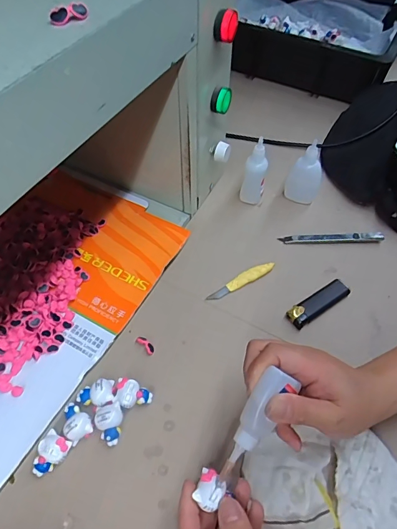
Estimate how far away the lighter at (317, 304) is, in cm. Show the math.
Edges: (289, 322), (343, 284)
Real size across the view ≈ 7.4 cm
Apparent size = √((343 − 289)² + (322 − 284)²) = 66 px
Focal length ≈ 390 px
Distance = focal length × real size ÷ apparent size = 390 × 7.4 ÷ 66 = 43.7 cm
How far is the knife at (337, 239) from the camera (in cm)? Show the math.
Edges: (278, 240), (384, 237)
Real size across the view ≈ 13.5 cm
Apparent size = √((384 − 278)² + (240 − 237)²) = 106 px
Distance = focal length × real size ÷ apparent size = 390 × 13.5 ÷ 106 = 49.7 cm
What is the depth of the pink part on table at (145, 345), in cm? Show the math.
Edges: (137, 337), (153, 353)
Real size across the view ≈ 2.4 cm
Apparent size = √((153 − 137)² + (353 − 337)²) = 23 px
Distance = focal length × real size ÷ apparent size = 390 × 2.4 ÷ 23 = 40.7 cm
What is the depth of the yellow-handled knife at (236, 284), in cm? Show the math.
Edges: (205, 299), (274, 263)
Real size across the view ≈ 9.2 cm
Apparent size = √((274 − 205)² + (299 − 263)²) = 78 px
Distance = focal length × real size ÷ apparent size = 390 × 9.2 ÷ 78 = 46.0 cm
